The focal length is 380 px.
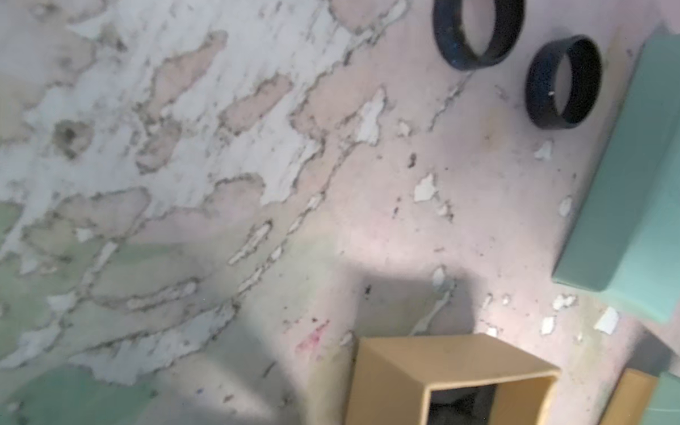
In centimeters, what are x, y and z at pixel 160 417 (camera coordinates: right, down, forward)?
(-3.8, 4.1, 7.4)

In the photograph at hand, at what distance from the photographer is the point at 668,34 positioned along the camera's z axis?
0.152 metres

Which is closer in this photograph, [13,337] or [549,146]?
[13,337]

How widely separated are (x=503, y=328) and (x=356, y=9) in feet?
0.337

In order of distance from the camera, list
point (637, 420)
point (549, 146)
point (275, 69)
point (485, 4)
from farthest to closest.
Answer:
1. point (637, 420)
2. point (549, 146)
3. point (485, 4)
4. point (275, 69)

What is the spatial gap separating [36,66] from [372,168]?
6.8 centimetres

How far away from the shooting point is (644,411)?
6.80 inches

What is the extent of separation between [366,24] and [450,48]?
0.073 ft

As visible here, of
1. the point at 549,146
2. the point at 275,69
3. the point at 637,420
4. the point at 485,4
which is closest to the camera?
the point at 275,69

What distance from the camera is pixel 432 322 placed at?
114mm

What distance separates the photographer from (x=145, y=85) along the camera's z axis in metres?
0.065

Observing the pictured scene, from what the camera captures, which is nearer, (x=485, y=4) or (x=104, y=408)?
(x=104, y=408)

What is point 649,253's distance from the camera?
0.441ft

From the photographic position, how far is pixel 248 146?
7.7 cm

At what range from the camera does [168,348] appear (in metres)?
0.073

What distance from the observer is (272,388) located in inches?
3.45

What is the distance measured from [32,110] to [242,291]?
0.049m

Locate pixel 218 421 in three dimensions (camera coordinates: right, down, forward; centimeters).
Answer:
(-2.8, 4.5, 8.1)

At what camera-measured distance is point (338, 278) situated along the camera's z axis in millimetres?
94

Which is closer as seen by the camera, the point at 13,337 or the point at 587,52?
the point at 13,337

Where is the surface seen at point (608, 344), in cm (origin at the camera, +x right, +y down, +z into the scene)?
(11.0, 5.2, 17.3)

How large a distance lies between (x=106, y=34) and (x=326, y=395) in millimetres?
88

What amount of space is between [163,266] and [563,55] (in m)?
0.123
